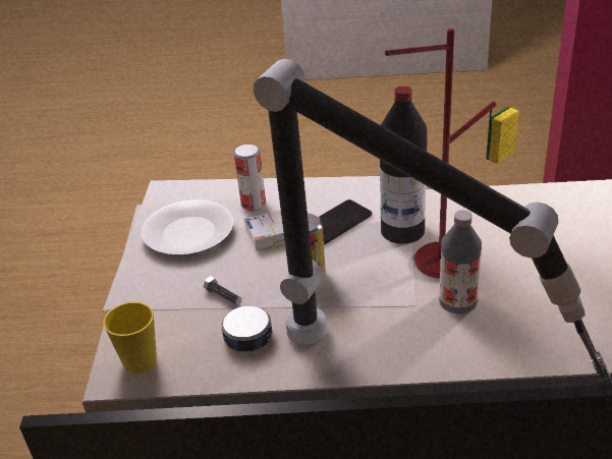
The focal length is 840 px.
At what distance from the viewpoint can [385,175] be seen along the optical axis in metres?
1.562

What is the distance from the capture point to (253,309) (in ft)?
4.796

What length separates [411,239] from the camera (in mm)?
1632

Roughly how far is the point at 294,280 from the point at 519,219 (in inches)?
15.86

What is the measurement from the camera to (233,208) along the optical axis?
1.773 meters

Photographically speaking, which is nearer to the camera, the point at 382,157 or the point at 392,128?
the point at 382,157

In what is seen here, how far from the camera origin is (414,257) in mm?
1583

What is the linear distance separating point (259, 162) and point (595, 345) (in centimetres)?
73.8

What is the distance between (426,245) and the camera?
5.268 ft

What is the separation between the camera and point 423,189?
1582mm

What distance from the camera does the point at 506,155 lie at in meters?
1.539

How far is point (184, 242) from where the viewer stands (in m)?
1.681

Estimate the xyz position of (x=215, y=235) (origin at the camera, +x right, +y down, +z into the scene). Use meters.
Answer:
(-0.181, 0.012, 1.687)

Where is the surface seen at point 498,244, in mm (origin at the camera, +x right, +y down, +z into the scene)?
(374, 29, 1615)

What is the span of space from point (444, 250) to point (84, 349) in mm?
1378

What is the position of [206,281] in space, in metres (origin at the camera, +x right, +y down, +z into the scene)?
(-0.183, 0.095, 1.548)

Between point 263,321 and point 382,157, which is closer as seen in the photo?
point 382,157

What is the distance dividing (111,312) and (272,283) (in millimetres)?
314

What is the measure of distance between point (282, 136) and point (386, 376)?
436 millimetres

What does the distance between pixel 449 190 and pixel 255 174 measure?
657mm
